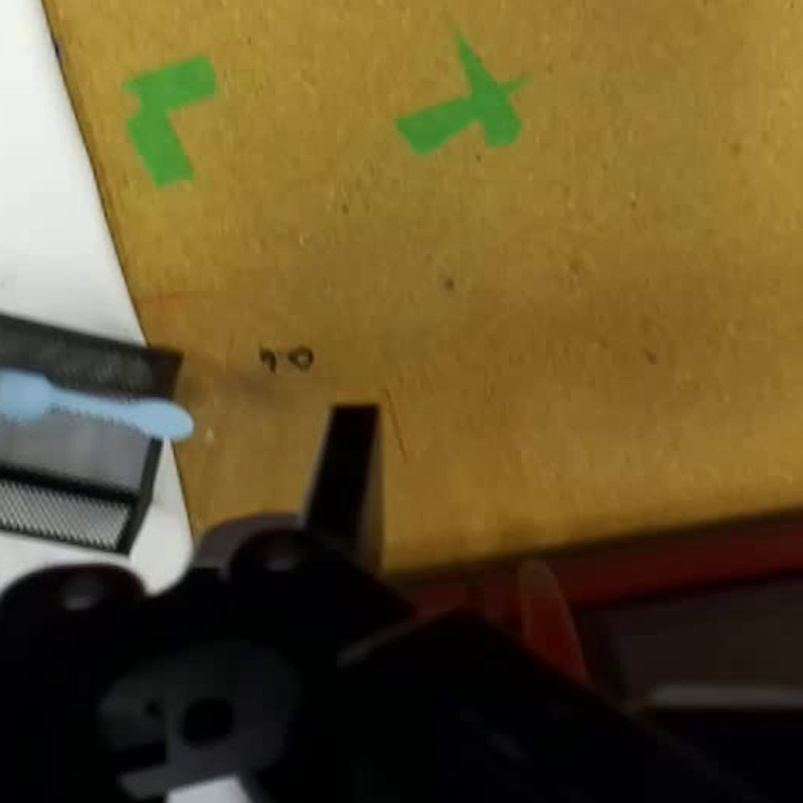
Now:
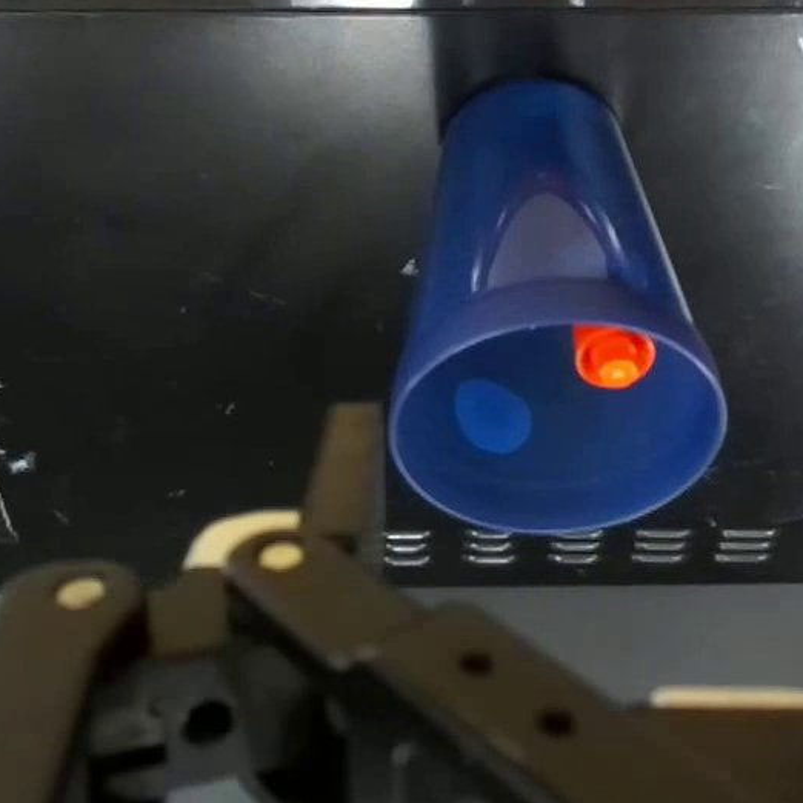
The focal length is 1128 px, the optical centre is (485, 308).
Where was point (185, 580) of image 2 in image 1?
on the gripper
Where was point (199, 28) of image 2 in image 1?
out of view
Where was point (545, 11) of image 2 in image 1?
out of view
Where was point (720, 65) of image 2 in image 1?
out of view
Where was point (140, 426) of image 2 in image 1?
out of view
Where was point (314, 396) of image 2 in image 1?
out of view
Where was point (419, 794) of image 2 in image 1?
on the gripper
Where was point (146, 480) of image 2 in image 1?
out of view
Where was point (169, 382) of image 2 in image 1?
out of view
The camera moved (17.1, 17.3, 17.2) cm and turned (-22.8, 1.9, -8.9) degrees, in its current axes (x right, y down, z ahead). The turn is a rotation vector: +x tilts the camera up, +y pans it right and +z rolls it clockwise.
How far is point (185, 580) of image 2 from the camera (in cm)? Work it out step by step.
Same point in image 1: it moves with the camera, so can't triangulate
Depth by eye ≈ 11.7 cm
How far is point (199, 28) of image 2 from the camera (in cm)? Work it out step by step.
Same point in image 1: out of view, so can't triangulate
Depth by eye ≈ 33.7 cm
